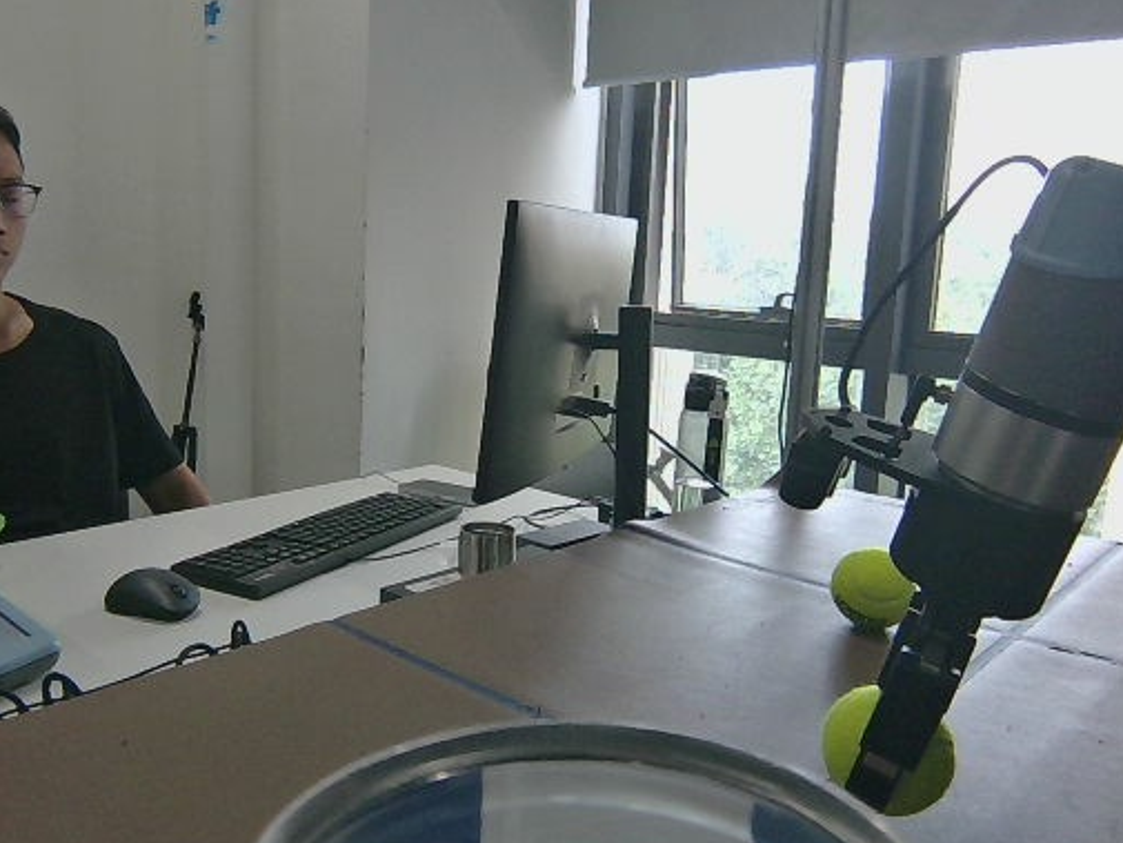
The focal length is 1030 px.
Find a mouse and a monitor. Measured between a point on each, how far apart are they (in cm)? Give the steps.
Mouse: pixel (145, 592), depth ≈ 110.1 cm
Monitor: pixel (565, 270), depth ≈ 118.3 cm
Difference across the image ≈ 57.5 cm
Depth difference = 118.3 - 110.1 = 8.2 cm
Distance = sqrt(difference across the image^2 + depth difference^2) = sqrt(57.5^2 + 8.2^2) = 58.1 cm
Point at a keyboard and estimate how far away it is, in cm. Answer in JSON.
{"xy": [267, 561], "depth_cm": 123.5}
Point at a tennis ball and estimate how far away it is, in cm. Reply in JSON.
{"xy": [921, 788], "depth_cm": 51.7}
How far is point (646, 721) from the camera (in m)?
0.677
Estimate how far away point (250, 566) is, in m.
1.224
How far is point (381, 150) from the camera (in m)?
2.422
